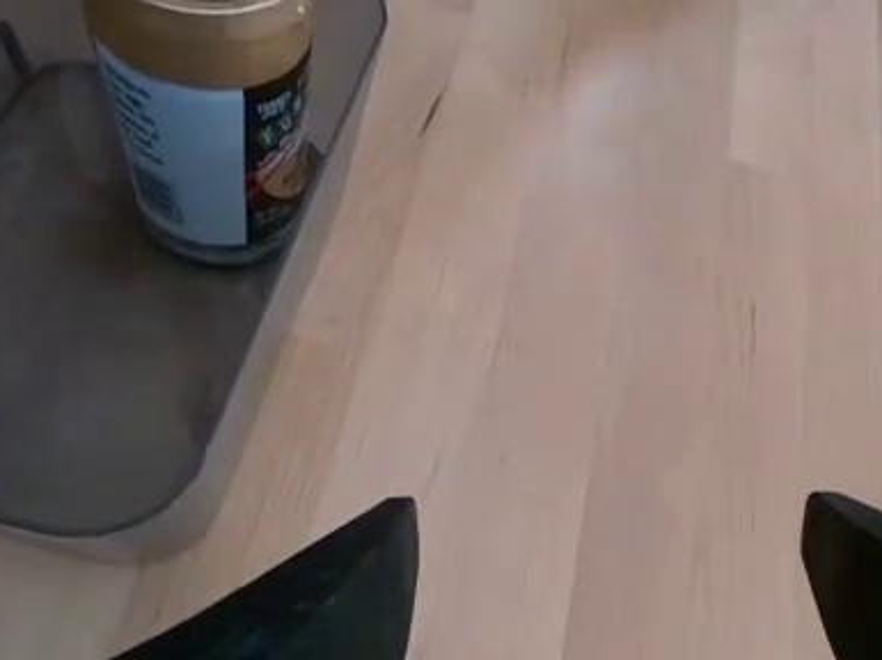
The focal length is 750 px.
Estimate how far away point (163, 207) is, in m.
0.238
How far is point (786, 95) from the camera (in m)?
0.410
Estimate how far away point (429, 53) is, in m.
0.345
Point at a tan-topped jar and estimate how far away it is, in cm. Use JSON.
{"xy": [202, 58], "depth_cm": 18.5}
